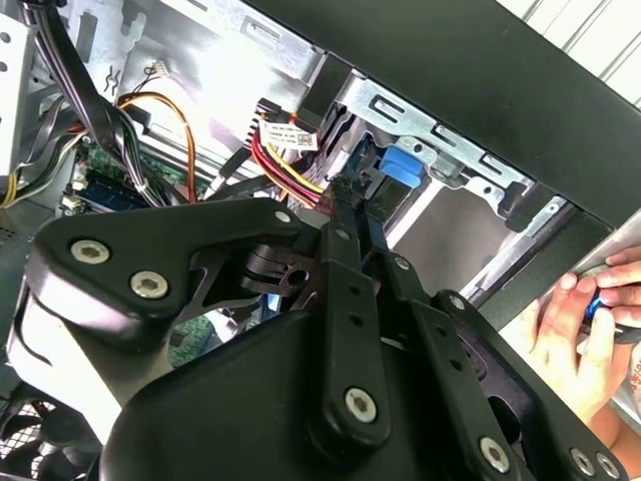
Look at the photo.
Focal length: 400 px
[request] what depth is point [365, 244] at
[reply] 13.7 centimetres
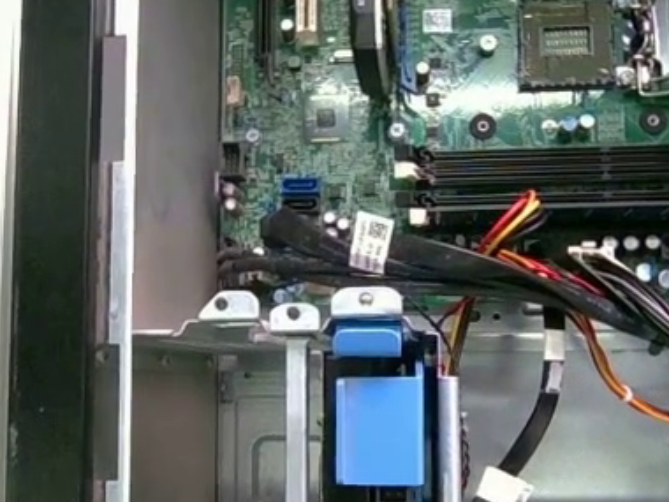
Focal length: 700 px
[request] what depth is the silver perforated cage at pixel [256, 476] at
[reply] 31.6 centimetres
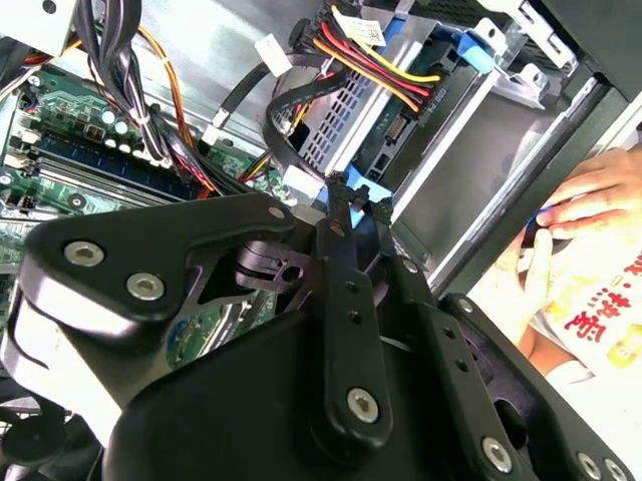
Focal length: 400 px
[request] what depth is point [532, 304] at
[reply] 45.5 centimetres
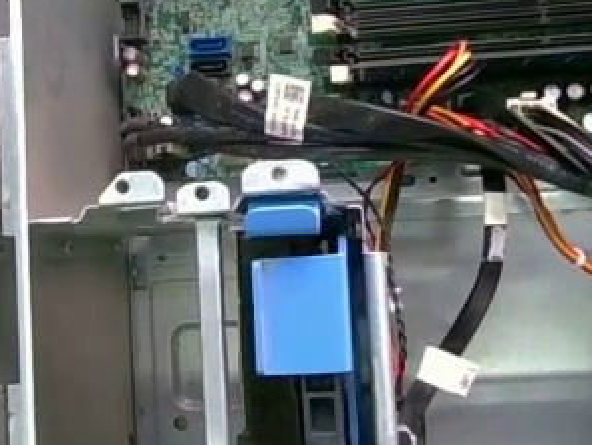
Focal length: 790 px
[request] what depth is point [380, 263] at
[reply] 18.7 centimetres
